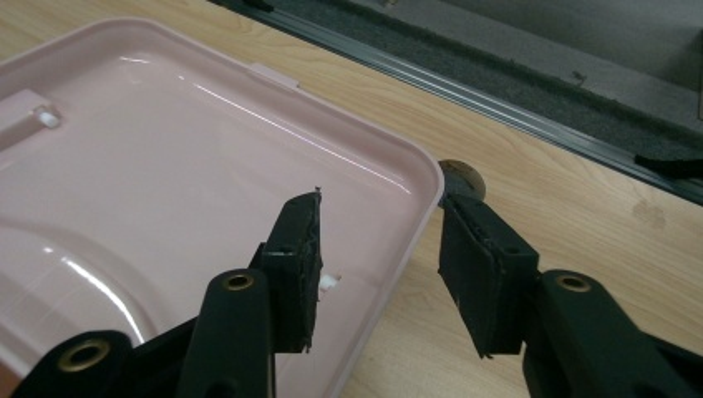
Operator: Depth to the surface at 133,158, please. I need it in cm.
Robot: The depth is 18.4 centimetres.
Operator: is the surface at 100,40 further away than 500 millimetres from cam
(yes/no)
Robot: no
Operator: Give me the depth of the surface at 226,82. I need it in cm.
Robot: 20.5 centimetres or so.
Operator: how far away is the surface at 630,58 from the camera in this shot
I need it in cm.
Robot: It's about 127.5 centimetres away.
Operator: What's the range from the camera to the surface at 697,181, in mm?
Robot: Around 1007 millimetres.
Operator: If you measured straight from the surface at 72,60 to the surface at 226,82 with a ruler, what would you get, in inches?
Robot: Around 3.4 inches, point to point.
